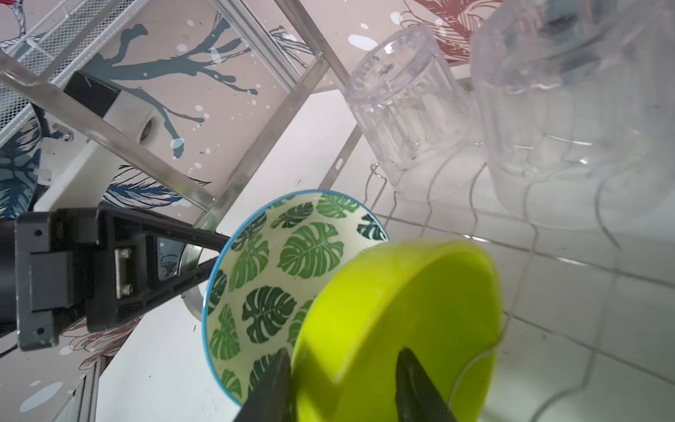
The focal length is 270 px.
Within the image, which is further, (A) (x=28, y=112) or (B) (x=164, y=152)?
(B) (x=164, y=152)

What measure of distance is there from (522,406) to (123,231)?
0.255 meters

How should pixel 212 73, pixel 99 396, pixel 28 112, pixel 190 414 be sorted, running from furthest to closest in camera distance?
1. pixel 212 73
2. pixel 99 396
3. pixel 28 112
4. pixel 190 414

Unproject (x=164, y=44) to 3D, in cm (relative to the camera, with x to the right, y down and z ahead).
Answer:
(-35.1, -31.8, 56.0)

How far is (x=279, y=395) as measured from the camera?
76mm

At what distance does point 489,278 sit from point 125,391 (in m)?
0.589

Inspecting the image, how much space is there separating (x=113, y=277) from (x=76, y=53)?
514mm

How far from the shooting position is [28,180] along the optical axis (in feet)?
1.621

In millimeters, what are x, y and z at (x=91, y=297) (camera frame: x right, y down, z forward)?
(-140, 46, 161)

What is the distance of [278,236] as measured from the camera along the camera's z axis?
17.5cm

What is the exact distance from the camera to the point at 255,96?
682 mm

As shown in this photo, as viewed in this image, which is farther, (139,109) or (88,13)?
(88,13)

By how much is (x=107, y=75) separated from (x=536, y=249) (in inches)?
28.13

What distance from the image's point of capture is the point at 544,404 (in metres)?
0.152

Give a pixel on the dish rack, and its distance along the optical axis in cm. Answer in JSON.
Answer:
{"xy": [263, 143], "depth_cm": 21.6}

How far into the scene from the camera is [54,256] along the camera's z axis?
142mm

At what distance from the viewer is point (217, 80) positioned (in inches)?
24.74

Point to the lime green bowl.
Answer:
[400, 324]

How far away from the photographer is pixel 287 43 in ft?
2.054

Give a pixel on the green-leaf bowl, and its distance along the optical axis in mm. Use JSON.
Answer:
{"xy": [278, 269], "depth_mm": 185}
